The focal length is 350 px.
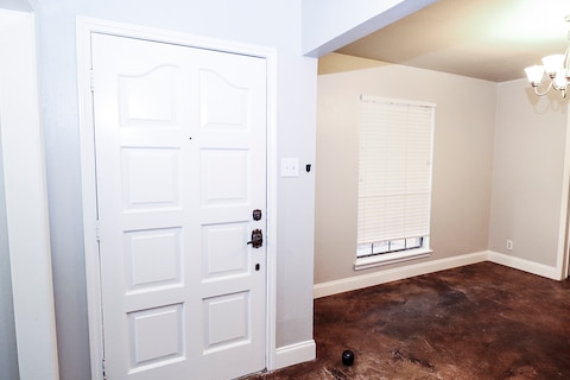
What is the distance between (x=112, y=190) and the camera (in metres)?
1.93

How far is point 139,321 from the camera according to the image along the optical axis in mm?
2047

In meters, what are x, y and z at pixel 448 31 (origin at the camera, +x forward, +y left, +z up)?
(2.67, -1.31, 1.27)

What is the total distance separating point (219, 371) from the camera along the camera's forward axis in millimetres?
2235

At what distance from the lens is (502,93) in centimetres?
438

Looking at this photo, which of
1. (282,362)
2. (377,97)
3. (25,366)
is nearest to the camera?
(25,366)

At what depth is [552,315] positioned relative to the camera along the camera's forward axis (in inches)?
118

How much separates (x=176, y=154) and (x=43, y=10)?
864 millimetres

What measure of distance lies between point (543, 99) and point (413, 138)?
5.52 feet

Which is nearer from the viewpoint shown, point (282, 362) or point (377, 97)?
point (282, 362)

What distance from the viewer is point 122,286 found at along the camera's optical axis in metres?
2.00

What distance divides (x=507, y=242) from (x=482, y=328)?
2.06 metres

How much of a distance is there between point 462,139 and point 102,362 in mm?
4281

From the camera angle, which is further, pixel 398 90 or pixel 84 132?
pixel 398 90

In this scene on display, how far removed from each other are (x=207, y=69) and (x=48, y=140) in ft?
2.83

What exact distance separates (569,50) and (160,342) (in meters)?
3.53

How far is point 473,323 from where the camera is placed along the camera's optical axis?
2.92 meters

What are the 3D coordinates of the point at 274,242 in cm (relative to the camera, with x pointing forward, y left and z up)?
(227, 6, -34)

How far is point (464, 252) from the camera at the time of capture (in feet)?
14.6

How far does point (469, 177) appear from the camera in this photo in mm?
4349

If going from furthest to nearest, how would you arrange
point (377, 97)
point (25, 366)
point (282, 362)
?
point (377, 97), point (282, 362), point (25, 366)

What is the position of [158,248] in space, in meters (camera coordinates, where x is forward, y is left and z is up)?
(2.05, 0.70, -0.33)

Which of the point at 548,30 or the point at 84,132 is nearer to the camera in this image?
the point at 84,132
